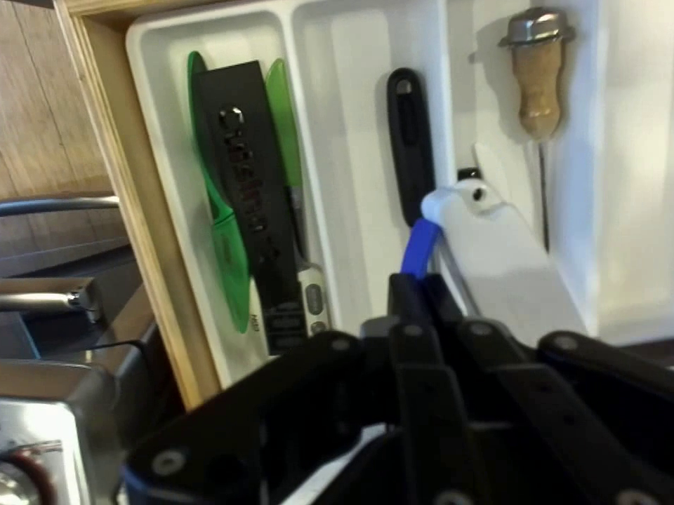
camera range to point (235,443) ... 0.089 meters
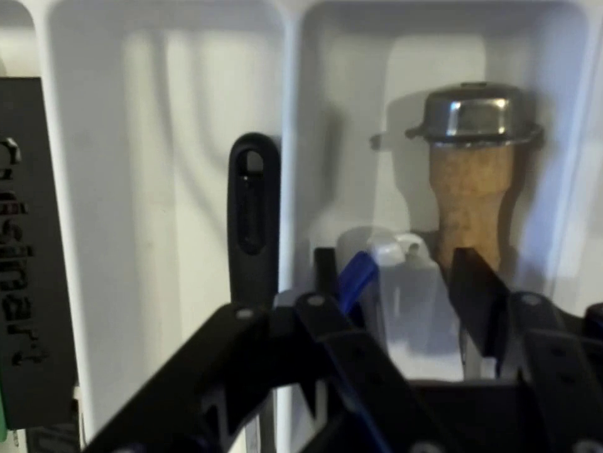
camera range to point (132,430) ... 0.082 meters
